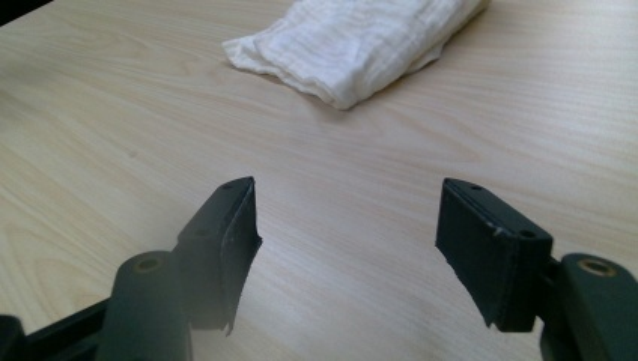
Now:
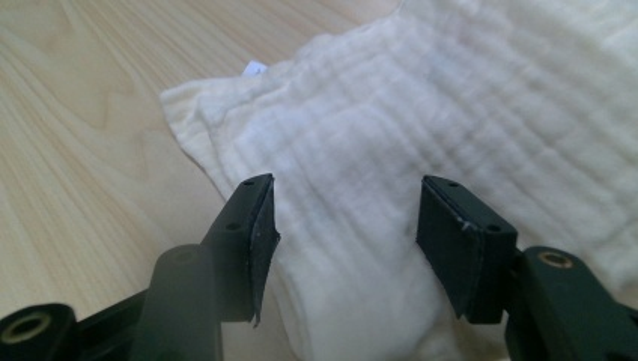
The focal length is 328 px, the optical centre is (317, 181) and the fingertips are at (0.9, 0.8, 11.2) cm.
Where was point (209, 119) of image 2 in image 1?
[250, 49]
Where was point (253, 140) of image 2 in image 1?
[278, 45]
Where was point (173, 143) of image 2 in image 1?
[233, 69]
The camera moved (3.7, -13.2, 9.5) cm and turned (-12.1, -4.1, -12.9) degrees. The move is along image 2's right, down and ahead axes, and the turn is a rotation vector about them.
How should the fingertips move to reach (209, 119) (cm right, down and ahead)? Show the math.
In image 1: (250, 49)
Lens distortion: small
Without the rotation = (250, 49) rotated by (12.1, 4.1, 12.9) degrees = (310, -49)
Disparity in y = -49 - 119 = -168 px
Pixels from centre = -49 - 181 = -230 px
Depth = (focal length · move down - pixels from centre · move ahead) / disparity = (328 · (-13.2) - (-230) · 9.5) / (-168) = (-4329.6 - (-2185)) / (-168) = -2144.6 / (-168) = 12.8 cm
Right of the camera = (x - centre x) · depth / focal length = (209 - 317) · 12.8 / 328 = -4.2 cm
Down from the camera = (y - centre y) · depth / focal length = (119 - 181) · 12.8 / 328 = -2.4 cm
From the fingertips = (right, down, depth) - fingertips = (-4.2, -2.4, 12.8) - (0.9, 0.8, 11.2) = (-5.1, -3.2, 1.6) cm
Between the fingers? no
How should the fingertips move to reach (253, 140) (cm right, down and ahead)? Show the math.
In image 1: (278, 45)
Lens distortion: small
Without the rotation = (278, 45) rotated by (12.1, 4.1, 12.9) degrees = (342, -48)
Disparity in y = -48 - 140 = -188 px
Pixels from centre = -48 - 181 = -229 px
Depth = (focal length · move down - pixels from centre · move ahead) / disparity = (328 · (-13.2) - (-229) · 9.5) / (-188) = (-4329.6 - (-2175.5)) / (-188) = -2154.1 / (-188) = 11.5 cm
Right of the camera = (x - centre x) · depth / focal length = (253 - 317) · 11.5 / 328 = -2.2 cm
Down from the camera = (y - centre y) · depth / focal length = (140 - 181) · 11.5 / 328 = -1.4 cm
From the fingertips = (right, down, depth) - fingertips = (-2.2, -1.4, 11.5) - (0.9, 0.8, 11.2) = (-3.1, -2.2, 0.3) cm
Between the fingers? no
